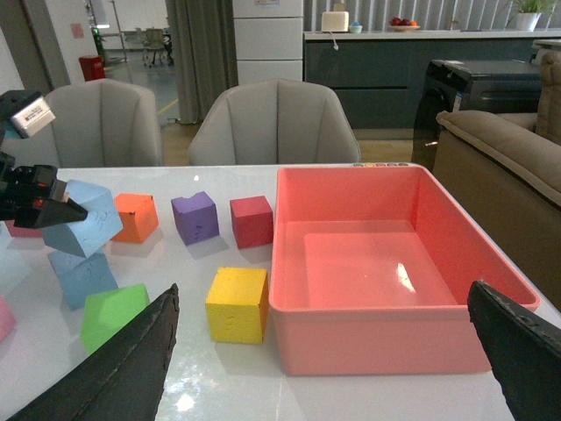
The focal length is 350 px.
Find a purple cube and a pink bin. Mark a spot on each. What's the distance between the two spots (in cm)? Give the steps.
Purple cube: pixel (195, 215), depth ≈ 56.1 cm
Pink bin: pixel (379, 254), depth ≈ 54.3 cm
Gap in the image plane ≈ 29.6 cm
Depth gap = 56.1 - 54.3 = 1.8 cm
Total distance = √(gap in the image plane² + depth gap²) = √(29.6² + 1.8²) = 29.7 cm
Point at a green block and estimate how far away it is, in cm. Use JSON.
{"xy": [108, 310], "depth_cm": 36.5}
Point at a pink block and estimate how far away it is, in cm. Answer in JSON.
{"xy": [6, 317], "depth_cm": 41.9}
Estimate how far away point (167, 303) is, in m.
0.091
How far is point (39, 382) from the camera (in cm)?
37.1
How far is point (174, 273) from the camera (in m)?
0.523
